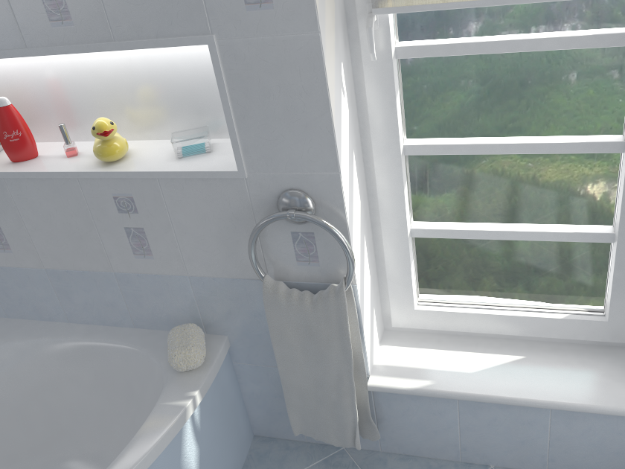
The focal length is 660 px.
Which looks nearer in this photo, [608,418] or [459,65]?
[459,65]

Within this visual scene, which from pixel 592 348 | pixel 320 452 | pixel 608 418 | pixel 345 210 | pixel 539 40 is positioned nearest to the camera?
pixel 539 40

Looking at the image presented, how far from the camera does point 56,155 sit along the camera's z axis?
76.4 inches

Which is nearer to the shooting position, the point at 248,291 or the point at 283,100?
the point at 283,100

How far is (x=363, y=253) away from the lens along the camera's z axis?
181 cm

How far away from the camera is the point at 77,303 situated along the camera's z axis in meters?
2.13

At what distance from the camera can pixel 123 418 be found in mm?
2102

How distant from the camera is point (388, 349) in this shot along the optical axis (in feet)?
6.59

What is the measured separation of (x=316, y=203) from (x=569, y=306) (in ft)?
2.59

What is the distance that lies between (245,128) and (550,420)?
1.15m

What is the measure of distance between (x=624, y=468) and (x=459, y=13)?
1.33 meters

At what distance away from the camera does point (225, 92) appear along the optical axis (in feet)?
5.09

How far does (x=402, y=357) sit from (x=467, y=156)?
65cm

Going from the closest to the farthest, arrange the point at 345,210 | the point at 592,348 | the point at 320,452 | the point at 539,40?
the point at 539,40, the point at 345,210, the point at 592,348, the point at 320,452

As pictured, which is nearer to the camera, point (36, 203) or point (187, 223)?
point (187, 223)

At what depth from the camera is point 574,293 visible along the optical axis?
1.81 metres

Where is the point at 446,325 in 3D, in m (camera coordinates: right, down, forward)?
(0.41, 0.28, 1.98)

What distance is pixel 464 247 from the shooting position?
1.83 metres

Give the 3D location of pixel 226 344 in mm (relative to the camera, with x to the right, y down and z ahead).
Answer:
(-260, 333, 1997)

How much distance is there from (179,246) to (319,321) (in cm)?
45

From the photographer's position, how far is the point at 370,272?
189 centimetres

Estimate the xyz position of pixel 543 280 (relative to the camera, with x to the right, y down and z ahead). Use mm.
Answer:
(642, 127, 1818)

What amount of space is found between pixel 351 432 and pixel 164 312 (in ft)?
2.21
